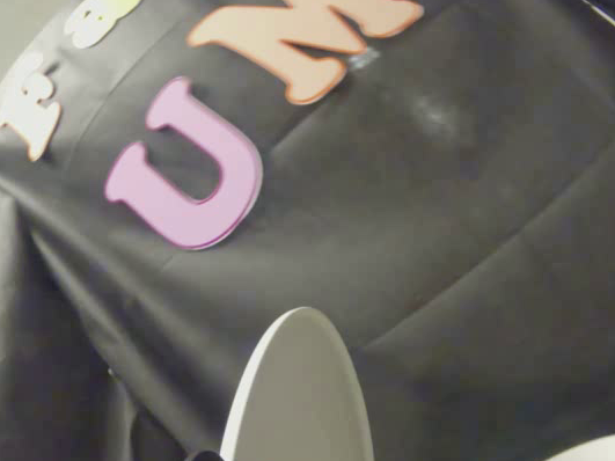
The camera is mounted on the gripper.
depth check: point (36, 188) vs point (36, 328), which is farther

point (36, 188)

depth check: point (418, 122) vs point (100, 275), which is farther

point (100, 275)

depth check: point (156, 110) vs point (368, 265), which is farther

point (156, 110)

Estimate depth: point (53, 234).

61.2 centimeters

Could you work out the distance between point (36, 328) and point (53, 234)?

25.0 centimeters

